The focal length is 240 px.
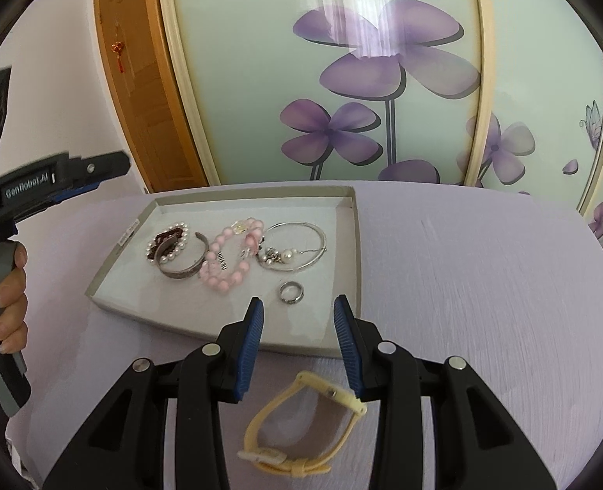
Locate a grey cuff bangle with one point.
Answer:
(183, 268)

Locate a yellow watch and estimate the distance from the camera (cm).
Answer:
[300, 418], 13.2 cm

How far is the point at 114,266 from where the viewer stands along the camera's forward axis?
0.244m

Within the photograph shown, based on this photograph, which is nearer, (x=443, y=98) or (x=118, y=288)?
(x=118, y=288)

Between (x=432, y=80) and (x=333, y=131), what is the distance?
312mm

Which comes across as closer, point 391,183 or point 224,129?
point 391,183

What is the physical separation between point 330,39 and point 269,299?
579 mm

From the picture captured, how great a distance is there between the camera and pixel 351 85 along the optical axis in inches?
19.38

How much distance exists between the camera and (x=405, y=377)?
0.207 ft

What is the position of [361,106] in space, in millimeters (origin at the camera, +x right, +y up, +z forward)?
(154, 353, 529)

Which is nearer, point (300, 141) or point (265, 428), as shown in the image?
point (265, 428)

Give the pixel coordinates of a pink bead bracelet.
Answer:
(226, 262)

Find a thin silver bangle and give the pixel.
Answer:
(300,245)

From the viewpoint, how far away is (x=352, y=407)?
10.9 centimetres

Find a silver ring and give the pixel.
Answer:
(291, 292)

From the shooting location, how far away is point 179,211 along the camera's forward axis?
319 millimetres

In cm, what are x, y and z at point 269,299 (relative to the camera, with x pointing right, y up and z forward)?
(-2.8, -4.8, 20.7)

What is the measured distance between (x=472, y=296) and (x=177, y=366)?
0.747 feet

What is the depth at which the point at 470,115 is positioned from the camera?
463 millimetres

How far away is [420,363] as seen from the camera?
0.243ft

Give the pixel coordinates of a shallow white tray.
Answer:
(353, 244)

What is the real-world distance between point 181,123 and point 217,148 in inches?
5.65

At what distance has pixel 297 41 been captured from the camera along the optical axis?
16.71 inches
